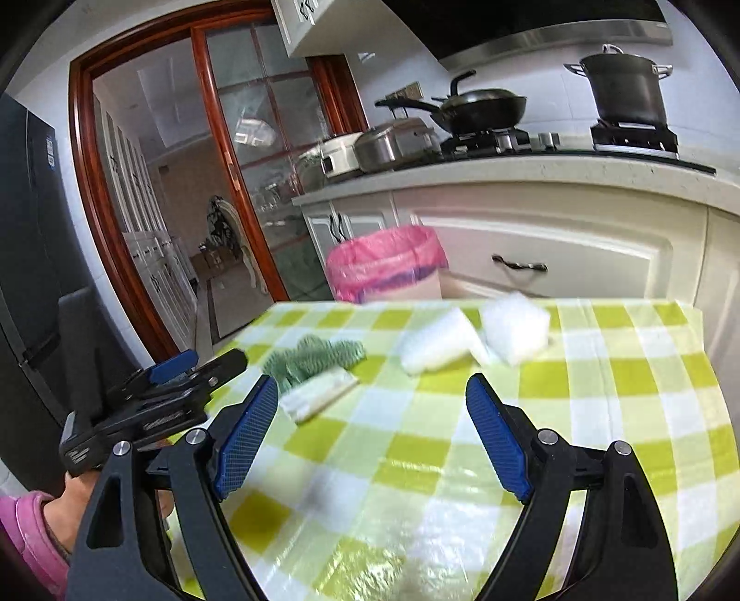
depth from camera for pixel (x=301, y=181)
[m]

1.51 m

I need to know which is nearer the camera, pixel (x=250, y=334) or pixel (x=187, y=246).

Pixel (x=250, y=334)

Based on this photo, what's the distance between pixel (x=157, y=234) and pixel (x=456, y=426) in m?

3.13 m

What is the depth value of pixel (x=589, y=443) in m?

0.17 m

Report the point-to-point distance between pixel (x=244, y=166) and pixel (x=250, y=334). [m]

1.18 m

Pixel (x=157, y=234) or pixel (x=456, y=426), farther from camera?

Pixel (x=157, y=234)

Tell me how far into the scene pixel (x=244, y=166) sits, measured from the camera. [m]

1.30 m

What distance is there between pixel (x=301, y=181) and pixel (x=589, y=443) in m?

1.69 m

